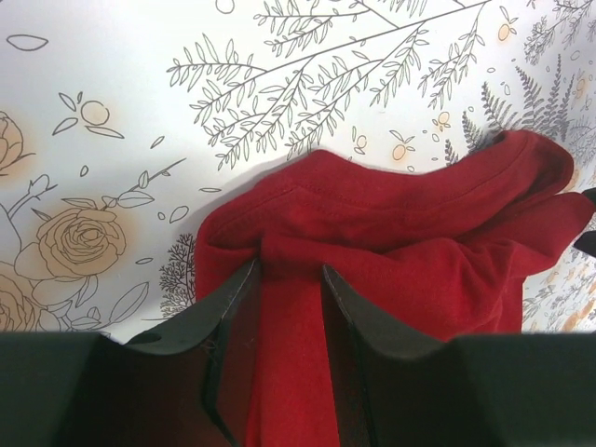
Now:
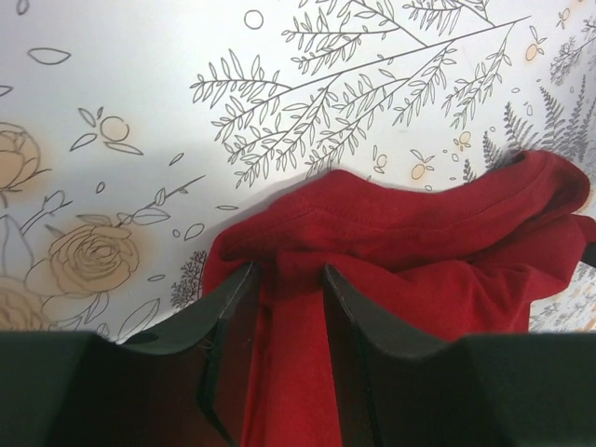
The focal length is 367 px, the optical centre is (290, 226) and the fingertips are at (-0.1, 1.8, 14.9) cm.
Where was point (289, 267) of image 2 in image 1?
[275, 248]
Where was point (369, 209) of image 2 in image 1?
[353, 190]
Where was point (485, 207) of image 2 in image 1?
[470, 187]
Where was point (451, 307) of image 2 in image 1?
[438, 283]
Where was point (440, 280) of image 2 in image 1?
[427, 258]
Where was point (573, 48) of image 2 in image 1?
[545, 28]
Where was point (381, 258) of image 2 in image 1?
[368, 240]
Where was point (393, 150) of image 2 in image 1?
[372, 131]
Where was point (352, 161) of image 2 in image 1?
[332, 142]
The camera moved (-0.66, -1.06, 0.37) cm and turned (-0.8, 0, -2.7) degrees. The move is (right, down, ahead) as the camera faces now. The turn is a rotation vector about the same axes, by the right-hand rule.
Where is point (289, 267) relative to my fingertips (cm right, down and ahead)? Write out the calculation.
In image 1: (275, 248)
Lens distortion: small
With the camera's turn undone = (275, 248) rotated by (0.8, 0, 2.7) degrees = (274, 242)
Parallax in y = 242 − 267 = -25 px
Pixels from centre = 242 − 226 = 16 px
Depth = (focal length × move down − pixels from centre × move ahead) / parallax = (367 × (-1.06) − 16 × 0.37) / (-25) = (-389.02 − 5.92) / (-25) = -394.94 / (-25) = 15.8 cm
Right of the camera = (x − centre x) × depth / focal length = (289 − 290) × 15.8 / 367 = 0.0 cm
Down from the camera = (y − centre y) × depth / focal length = (267 − 226) × 15.8 / 367 = 1.8 cm
From the fingertips = (right, down, depth) − fingertips = (0.0, 1.8, 15.8) − (-0.1, 1.8, 14.9) = (0.1, 0.0, 0.9) cm
Between the fingers? maybe
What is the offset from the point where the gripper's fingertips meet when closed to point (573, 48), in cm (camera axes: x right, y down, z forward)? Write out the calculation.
In image 1: (545, 28)
Lens distortion: small
With the camera's turn undone = (545, 28) rotated by (0.8, 0, 2.7) degrees = (556, 34)
Parallax in x = 556 − 573 = -17 px
Pixels from centre = 556 − 290 = 266 px
Depth = (focal length × move right − pixels from centre × move ahead) / parallax = (367 × (-0.66) − 266 × 0.37) / (-17) = (-242.22 − 98.42) / (-17) = -340.64 / (-17) = 20.0 cm
Right of the camera ≈ 15.6 cm
Down from the camera ≈ -9.9 cm
From the fingertips = (right, down, depth) − fingertips = (15.6, -9.9, 20.0) − (-0.1, 1.8, 14.9) = (15.7, -11.7, 5.1) cm
Between the fingers? no
